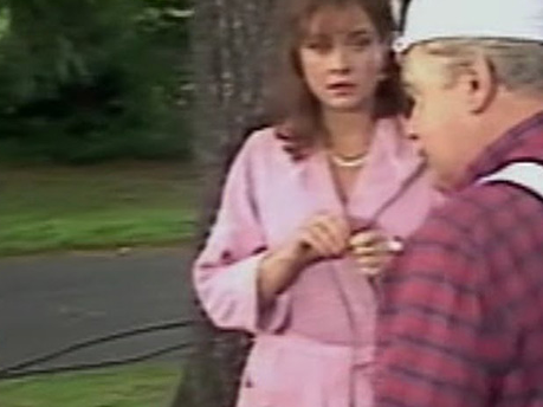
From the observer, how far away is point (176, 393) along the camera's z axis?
20.9ft

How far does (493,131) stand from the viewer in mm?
2728

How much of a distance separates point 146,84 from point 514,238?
775 inches

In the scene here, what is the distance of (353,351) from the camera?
4.09m

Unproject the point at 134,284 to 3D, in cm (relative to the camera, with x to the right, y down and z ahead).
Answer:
(-84, 49, 1434)

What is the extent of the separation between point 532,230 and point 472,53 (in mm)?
228

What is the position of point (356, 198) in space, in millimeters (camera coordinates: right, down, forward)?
(149, -9, 4110)

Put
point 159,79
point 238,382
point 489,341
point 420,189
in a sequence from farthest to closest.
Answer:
point 159,79 > point 238,382 > point 420,189 > point 489,341

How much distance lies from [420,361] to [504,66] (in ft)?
1.16

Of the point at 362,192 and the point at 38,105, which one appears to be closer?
the point at 362,192

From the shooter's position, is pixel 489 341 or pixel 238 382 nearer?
pixel 489 341

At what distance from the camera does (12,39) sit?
19559mm

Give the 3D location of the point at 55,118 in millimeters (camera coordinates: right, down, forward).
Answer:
(-2174, -850, 23650)

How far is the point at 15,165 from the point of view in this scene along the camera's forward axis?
912 inches

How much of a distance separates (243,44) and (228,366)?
81 centimetres

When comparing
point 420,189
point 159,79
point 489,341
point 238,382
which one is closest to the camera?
point 489,341

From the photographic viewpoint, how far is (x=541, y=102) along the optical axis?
107 inches

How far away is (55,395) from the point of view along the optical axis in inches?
380

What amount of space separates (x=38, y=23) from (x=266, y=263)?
1463 centimetres

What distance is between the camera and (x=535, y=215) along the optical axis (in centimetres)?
266

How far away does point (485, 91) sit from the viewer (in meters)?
2.71

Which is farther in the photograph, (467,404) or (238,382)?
(238,382)

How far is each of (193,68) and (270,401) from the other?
212 centimetres
